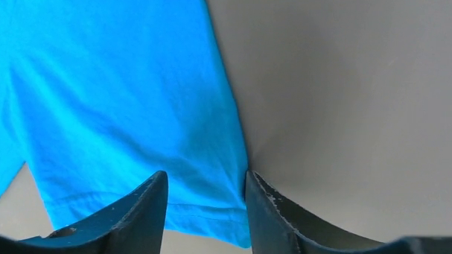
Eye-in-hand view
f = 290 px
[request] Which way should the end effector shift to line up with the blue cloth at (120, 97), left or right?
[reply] left
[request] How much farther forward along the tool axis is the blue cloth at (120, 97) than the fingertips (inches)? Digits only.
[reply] 1.4
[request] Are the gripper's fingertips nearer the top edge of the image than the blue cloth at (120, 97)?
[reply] no
